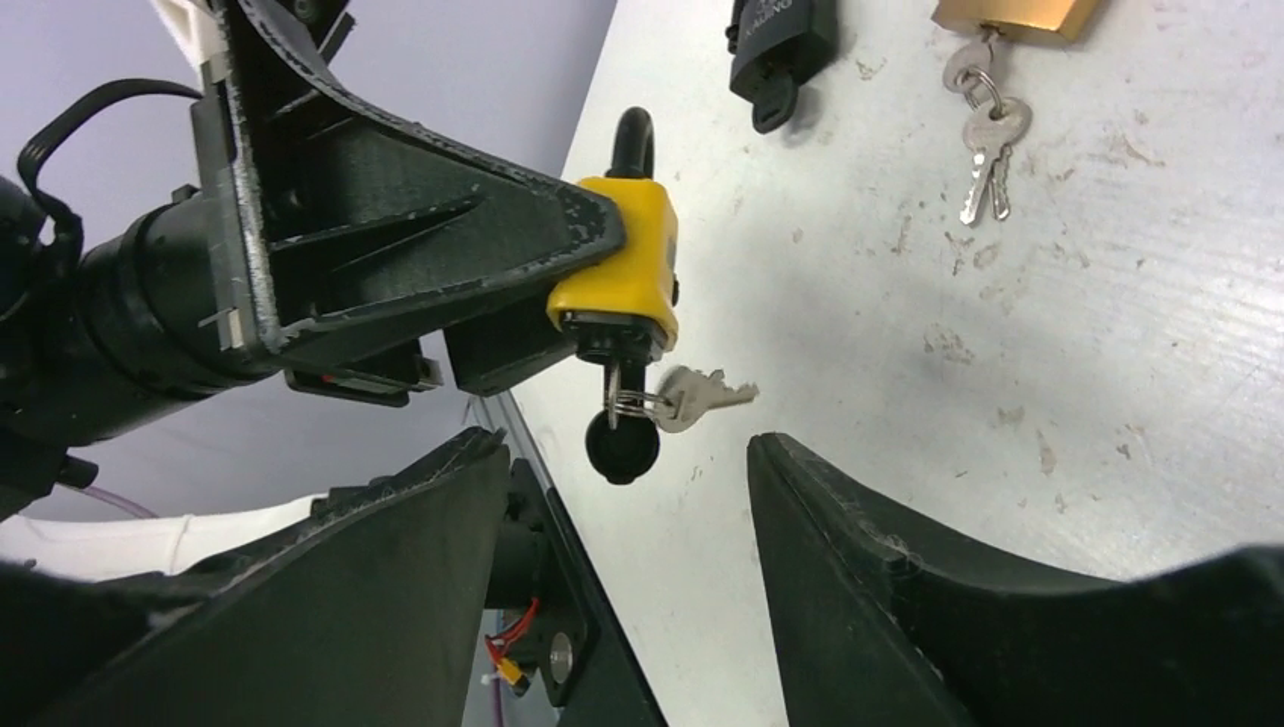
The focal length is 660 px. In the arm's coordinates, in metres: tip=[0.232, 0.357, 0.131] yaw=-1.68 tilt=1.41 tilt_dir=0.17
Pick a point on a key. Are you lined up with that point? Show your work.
Key: pixel (692, 393)
Spot straight below the gripper: (974, 494)
Error right in the image ≈ -0.002 m
Error up in the image ≈ 0.016 m
Image right, in the arm's axes = (cos(yaw), sin(yaw)) = (cos(-1.68), sin(-1.68)) = (-0.109, -0.994)
Image up, in the arm's axes = (-sin(yaw), cos(yaw)) = (0.994, -0.109)
Move = error right × image right + error up × image up = -0.002 × (-0.109, -0.994) + 0.016 × (0.994, -0.109) = (0.016, 0.000) m
New position = tip + move = (0.232, 0.357) + (0.016, 0.000) = (0.248, 0.357) m
Length of the move = √(0.016² + 0.000²) = 0.016 m
Lined up (within 0.02 m)? 0.016 < 0.02, so yes
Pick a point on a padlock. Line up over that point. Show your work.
Padlock: pixel (782, 34)
Spot straight below the gripper: (974, 494)
Error right in the image ≈ -0.033 m
Error up in the image ≈ 0.215 m
Image right, in the arm's axes = (cos(yaw), sin(yaw)) = (cos(-1.68), sin(-1.68)) = (-0.109, -0.994)
Image up, in the arm's axes = (-sin(yaw), cos(yaw)) = (0.994, -0.109)
Move = error right × image right + error up × image up = -0.033 × (-0.109, -0.994) + 0.215 × (0.994, -0.109) = (0.217, 0.009) m
New position = tip + move = (0.232, 0.357) + (0.217, 0.009) = (0.449, 0.366) m
Length of the move = √(0.217² + 0.009²) = 0.217 m
Lined up before moving (within 0.02 m)? 0.217 ≥ 0.02, so no
